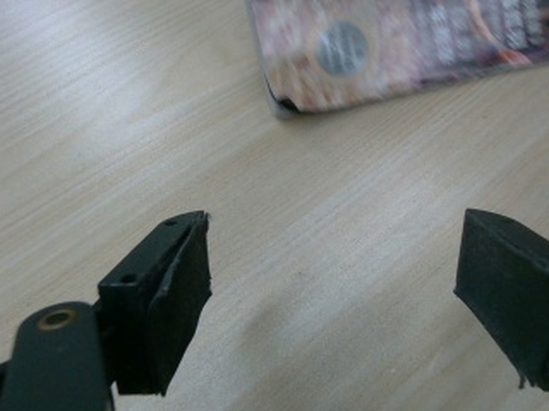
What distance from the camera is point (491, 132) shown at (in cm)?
14.6

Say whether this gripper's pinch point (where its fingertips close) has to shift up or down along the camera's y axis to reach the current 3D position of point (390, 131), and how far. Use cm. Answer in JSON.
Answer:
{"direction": "up", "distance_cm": 3.9}

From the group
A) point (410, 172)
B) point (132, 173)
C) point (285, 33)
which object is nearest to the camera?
point (410, 172)

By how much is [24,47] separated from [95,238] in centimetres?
15.2

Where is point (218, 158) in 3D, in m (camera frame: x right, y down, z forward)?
(-0.024, -0.020, 0.164)

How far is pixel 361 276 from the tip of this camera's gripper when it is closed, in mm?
25

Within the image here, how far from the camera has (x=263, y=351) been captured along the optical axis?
0.121 meters

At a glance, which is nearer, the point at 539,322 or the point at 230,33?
the point at 539,322

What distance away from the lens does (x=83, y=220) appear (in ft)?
0.525

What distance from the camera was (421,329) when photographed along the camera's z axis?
0.379 ft

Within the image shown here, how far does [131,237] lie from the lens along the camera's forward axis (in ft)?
0.497

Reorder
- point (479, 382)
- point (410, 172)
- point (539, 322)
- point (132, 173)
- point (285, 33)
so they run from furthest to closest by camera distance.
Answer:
point (285, 33), point (132, 173), point (410, 172), point (479, 382), point (539, 322)

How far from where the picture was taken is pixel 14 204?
0.558 ft

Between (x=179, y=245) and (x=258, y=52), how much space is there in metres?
0.144

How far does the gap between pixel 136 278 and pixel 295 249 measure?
0.075 meters

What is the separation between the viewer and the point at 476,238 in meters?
0.082

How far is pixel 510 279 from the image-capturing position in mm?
71

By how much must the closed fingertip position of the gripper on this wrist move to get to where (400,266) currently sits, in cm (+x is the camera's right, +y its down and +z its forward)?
(2.5, 1.4, 1.4)

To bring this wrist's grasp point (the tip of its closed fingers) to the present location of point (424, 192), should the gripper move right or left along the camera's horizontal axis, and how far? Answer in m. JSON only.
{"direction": "right", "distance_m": 0.039}

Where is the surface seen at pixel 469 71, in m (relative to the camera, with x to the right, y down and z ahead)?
(0.086, -0.060, 0.158)

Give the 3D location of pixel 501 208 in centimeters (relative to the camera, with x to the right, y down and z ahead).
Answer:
(8.4, 0.1, 13.0)

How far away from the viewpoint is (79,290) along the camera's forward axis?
0.471 feet

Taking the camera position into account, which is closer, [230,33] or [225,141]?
[225,141]

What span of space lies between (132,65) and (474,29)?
175mm

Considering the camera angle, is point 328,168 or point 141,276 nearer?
point 141,276

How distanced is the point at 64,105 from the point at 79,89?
0.012 m

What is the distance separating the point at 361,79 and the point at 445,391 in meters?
0.131
